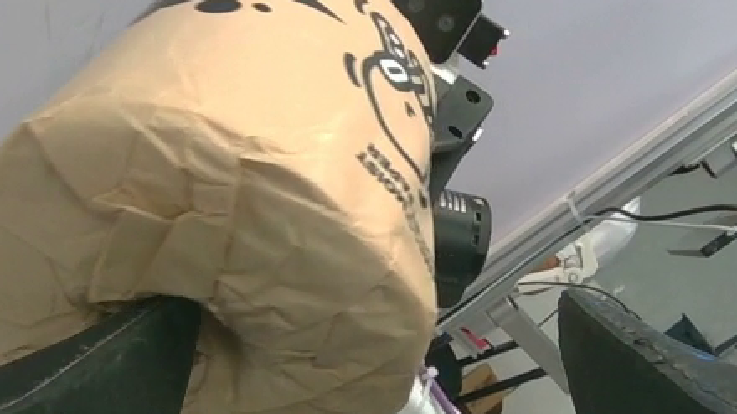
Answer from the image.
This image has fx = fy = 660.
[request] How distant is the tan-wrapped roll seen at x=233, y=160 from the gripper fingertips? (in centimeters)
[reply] The gap is 5.2 cm.
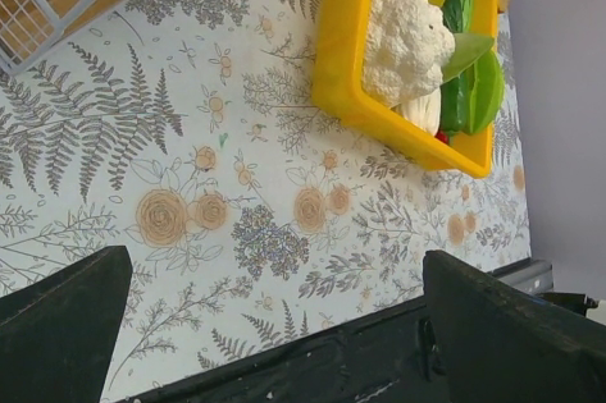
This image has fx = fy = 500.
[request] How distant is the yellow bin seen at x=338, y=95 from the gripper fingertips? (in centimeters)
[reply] The gap is 29.3 cm.
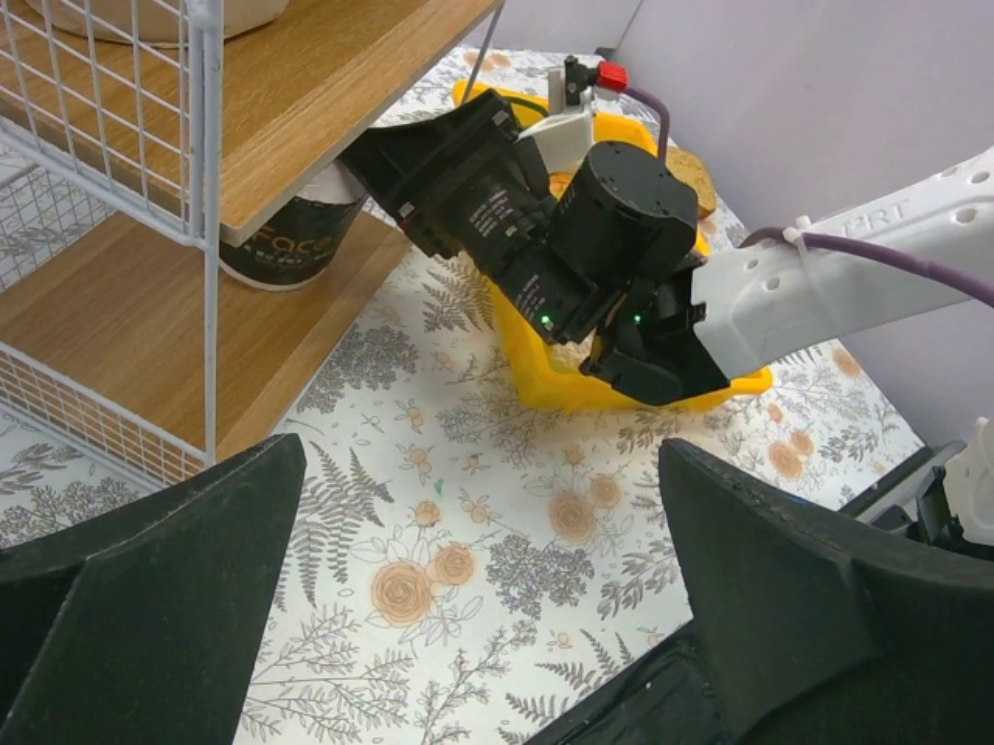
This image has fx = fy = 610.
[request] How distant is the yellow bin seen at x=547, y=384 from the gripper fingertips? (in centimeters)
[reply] The gap is 31.0 cm.
